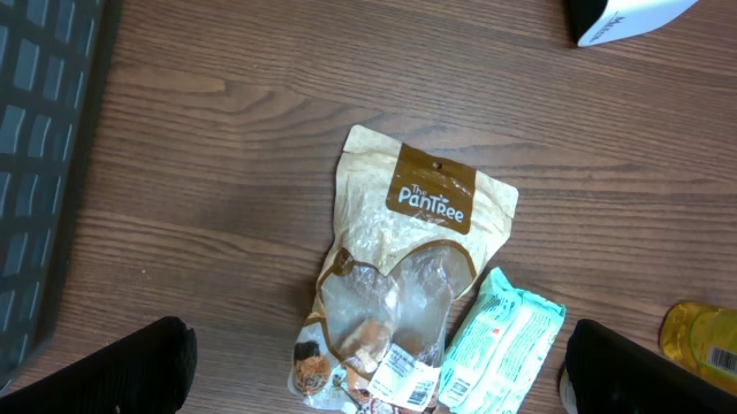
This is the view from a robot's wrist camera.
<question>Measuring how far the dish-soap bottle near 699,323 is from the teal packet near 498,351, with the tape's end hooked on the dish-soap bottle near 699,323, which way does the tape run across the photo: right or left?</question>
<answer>left</answer>
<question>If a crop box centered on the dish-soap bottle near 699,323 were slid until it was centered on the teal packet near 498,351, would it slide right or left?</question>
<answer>left</answer>
